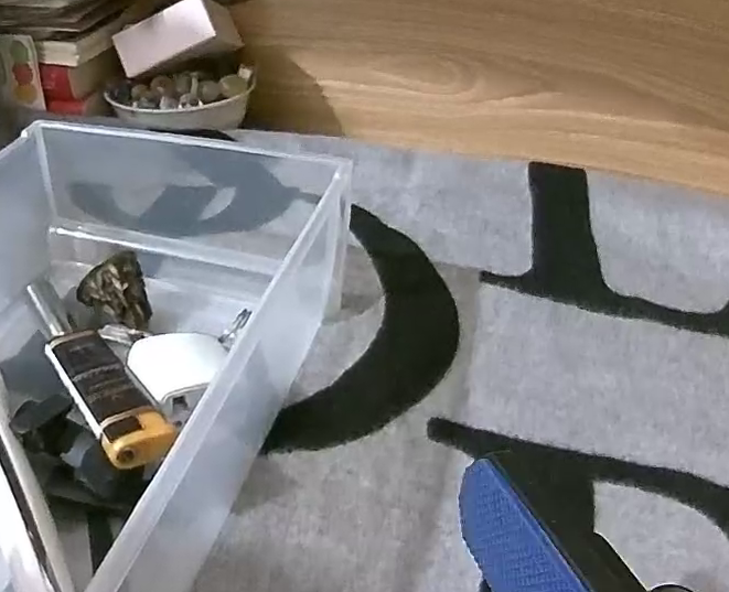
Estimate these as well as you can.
> Quick sanity check: point x=224, y=499 more than 300 mm out from the camera?
(A) Yes (B) No
B
> Depth of point x=718, y=162 from the viewer?
(A) 485 mm (B) 282 mm
A
> In this picture, how far from the camera is point x=370, y=121?
(A) 358 mm (B) 518 mm (C) 750 mm
B
> Is point x=344, y=448 nearer than 200 mm to the camera or not?
(A) No (B) Yes
A
> i need the depth for point x=150, y=236
(A) 167 mm (B) 652 mm (C) 330 mm
C
